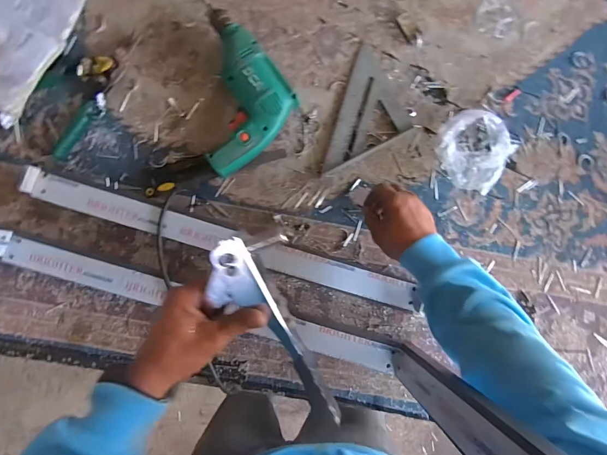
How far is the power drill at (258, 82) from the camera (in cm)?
57.6
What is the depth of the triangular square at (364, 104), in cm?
61.0
